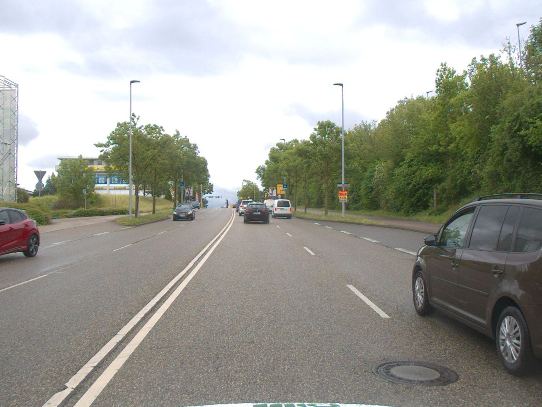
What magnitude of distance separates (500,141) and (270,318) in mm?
22109

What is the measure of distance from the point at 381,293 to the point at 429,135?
33.2m

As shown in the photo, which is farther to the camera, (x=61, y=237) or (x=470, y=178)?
(x=470, y=178)

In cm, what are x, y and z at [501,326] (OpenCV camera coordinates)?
(229, 116, 544)

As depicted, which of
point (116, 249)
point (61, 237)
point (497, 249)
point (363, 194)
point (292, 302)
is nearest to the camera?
point (497, 249)

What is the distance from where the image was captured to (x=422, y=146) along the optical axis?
39237 millimetres

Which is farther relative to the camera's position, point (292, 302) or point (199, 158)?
point (199, 158)

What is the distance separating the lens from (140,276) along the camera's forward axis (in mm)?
11291

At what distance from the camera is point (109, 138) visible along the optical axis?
4333 centimetres

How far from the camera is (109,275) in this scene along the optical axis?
38.5 ft

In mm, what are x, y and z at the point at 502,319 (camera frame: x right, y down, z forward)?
(2259, 1075, 5349)

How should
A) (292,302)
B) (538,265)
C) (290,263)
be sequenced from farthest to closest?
(290,263) → (292,302) → (538,265)

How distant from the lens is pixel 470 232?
259 inches

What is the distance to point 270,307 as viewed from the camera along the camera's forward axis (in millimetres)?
7908

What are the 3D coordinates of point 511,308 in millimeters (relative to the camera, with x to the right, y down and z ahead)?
(2272, 944, 5187)

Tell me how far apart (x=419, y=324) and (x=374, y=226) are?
26076 mm

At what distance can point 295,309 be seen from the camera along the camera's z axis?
7770 millimetres

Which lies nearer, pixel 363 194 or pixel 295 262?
pixel 295 262

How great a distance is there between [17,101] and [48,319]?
125 feet

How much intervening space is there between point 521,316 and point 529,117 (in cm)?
1938

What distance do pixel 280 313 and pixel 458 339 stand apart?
2395 mm

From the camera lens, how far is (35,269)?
13342mm

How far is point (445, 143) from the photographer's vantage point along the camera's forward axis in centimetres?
3750
